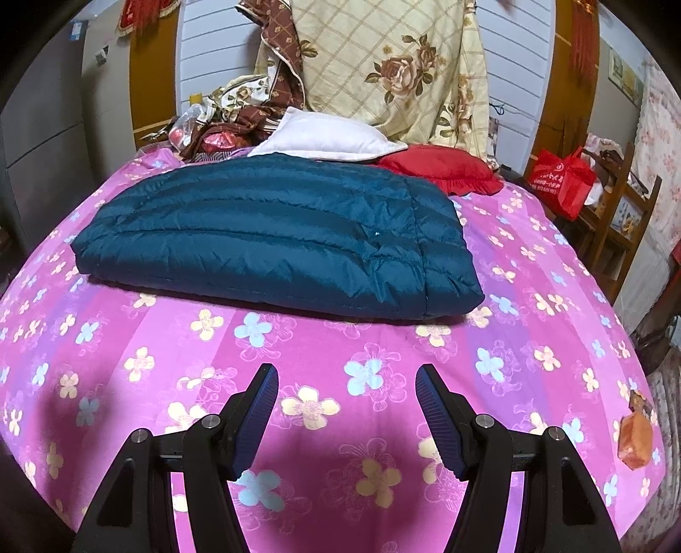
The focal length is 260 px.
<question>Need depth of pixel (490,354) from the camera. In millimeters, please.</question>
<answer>250 millimeters</answer>
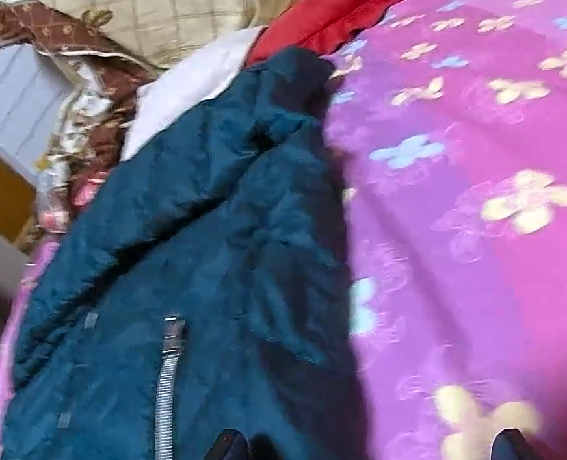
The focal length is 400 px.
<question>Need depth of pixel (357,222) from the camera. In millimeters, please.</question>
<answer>233 millimeters</answer>
